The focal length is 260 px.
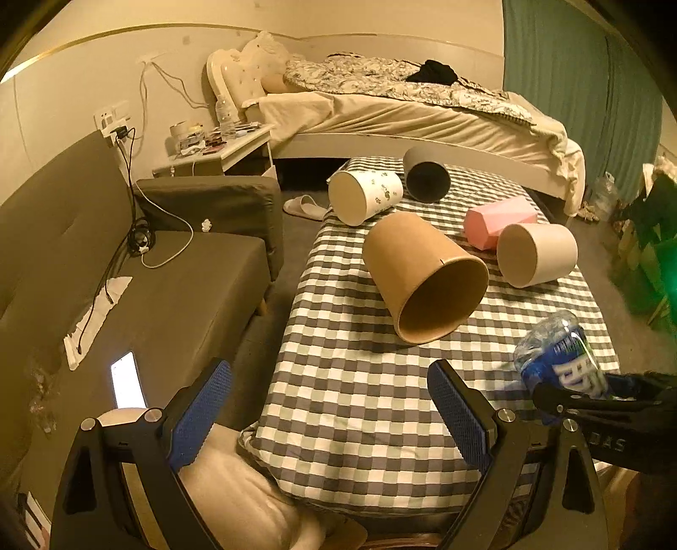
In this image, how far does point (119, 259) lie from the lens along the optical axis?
2.056 feet

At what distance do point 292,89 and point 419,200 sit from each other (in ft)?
4.565

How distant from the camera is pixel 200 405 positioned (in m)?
0.081

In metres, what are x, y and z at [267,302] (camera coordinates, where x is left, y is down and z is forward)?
(0.216, 0.045, 0.907)

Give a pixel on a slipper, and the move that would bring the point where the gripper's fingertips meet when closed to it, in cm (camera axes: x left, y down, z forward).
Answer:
[303, 207], offset (12.9, -45.0, 114.0)

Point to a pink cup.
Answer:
(497, 222)

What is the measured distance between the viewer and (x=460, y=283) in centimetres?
21.0

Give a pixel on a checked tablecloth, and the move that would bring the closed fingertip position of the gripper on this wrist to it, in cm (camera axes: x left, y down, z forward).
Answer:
[360,402], offset (-2.4, 4.9, 4.9)

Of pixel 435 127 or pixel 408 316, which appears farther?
pixel 435 127

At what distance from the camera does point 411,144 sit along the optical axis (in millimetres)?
1067

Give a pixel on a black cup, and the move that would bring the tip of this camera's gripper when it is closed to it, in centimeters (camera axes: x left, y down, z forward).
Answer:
[425, 176], offset (-14.6, -20.6, 21.6)

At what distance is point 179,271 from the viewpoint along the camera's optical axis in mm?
605

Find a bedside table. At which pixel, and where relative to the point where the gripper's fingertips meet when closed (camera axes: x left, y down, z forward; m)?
(220, 148), offset (0.410, -0.571, 0.693)

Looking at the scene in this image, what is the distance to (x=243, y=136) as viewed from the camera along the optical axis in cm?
91.4

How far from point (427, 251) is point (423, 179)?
244 mm

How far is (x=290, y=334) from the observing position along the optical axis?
0.737ft

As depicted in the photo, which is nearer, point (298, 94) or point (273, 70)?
point (298, 94)

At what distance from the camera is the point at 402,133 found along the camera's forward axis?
1.059m

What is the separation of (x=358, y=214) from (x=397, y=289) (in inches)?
6.24

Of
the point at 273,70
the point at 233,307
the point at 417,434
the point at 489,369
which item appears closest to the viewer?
the point at 417,434

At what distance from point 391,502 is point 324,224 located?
0.312 m

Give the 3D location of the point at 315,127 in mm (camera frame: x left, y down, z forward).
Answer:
(69, -820, 1128)

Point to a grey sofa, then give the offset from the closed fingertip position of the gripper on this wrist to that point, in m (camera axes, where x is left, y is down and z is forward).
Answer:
(148, 275), offset (0.500, -0.075, 0.469)
